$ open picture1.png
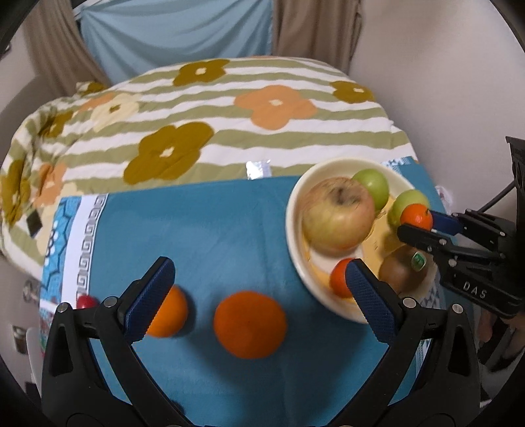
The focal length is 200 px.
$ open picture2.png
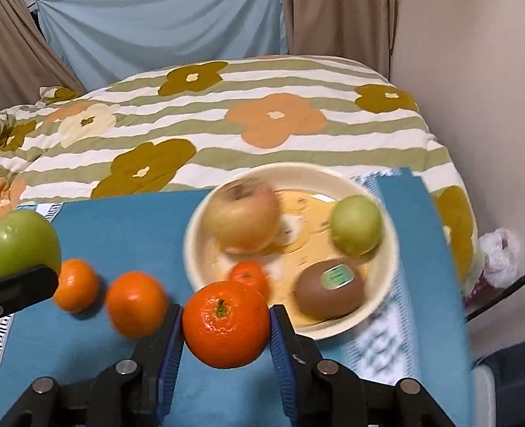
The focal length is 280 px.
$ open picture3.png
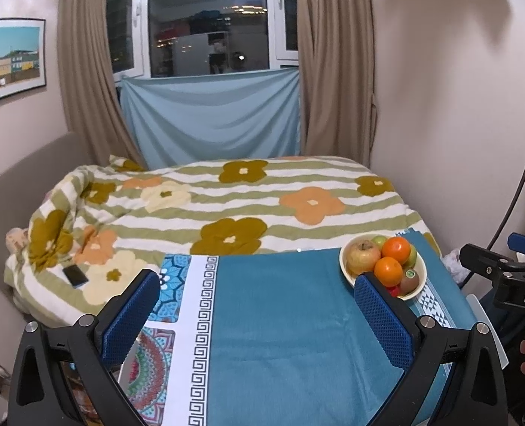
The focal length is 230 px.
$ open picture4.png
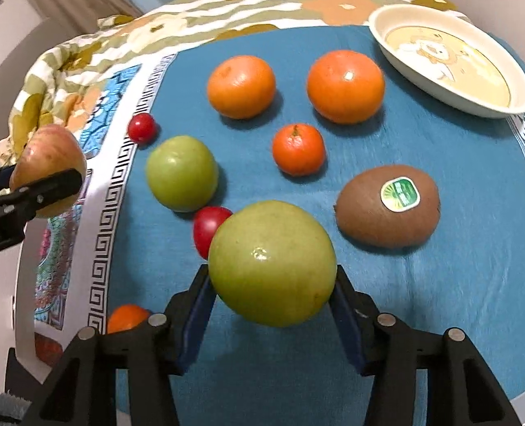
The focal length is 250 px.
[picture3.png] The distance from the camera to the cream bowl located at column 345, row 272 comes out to 41.0 centimetres.
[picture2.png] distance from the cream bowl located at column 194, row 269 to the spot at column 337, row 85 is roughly 91.3 centimetres
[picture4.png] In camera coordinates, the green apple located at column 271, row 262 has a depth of 8.5 centimetres.
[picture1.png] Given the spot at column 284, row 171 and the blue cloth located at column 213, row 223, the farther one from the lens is the spot at column 284, row 171.
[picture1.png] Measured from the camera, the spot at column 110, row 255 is 19.4 centimetres away.
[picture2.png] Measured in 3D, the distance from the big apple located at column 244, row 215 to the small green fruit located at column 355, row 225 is 10.1 centimetres.
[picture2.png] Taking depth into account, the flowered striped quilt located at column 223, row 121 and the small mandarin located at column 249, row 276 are 65.1 centimetres apart.
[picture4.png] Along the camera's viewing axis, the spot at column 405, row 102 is 18.0 centimetres out.
